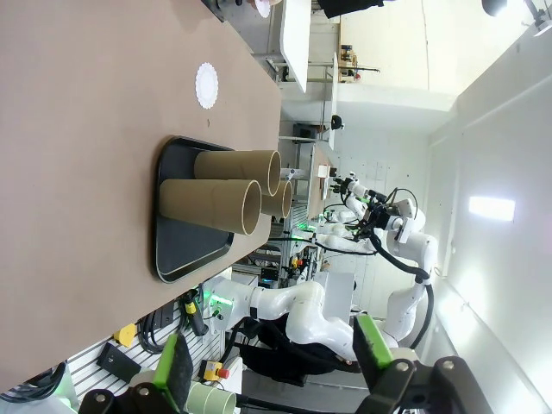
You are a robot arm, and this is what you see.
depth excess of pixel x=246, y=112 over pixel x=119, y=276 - 49 cm
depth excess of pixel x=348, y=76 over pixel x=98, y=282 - 360 cm
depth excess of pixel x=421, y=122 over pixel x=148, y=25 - 373 cm
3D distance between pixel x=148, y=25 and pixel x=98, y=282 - 39 cm
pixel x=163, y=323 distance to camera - 76 cm
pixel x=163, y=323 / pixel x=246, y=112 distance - 65 cm
